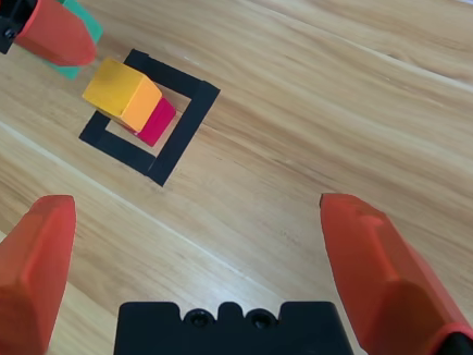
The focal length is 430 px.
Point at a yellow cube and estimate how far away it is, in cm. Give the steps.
Pixel: (120, 92)
Edges: (95, 75), (152, 111)
Size in the image = √((152 - 95)² + (111 - 75)²) = 67 px
Physical size ≈ 5.2 cm
Distance = focal length · physical size / size in the image = 430 · 5.2 / 67 = 33.4 cm
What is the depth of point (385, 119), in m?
0.344
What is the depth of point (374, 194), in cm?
33.5
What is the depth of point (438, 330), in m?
0.092
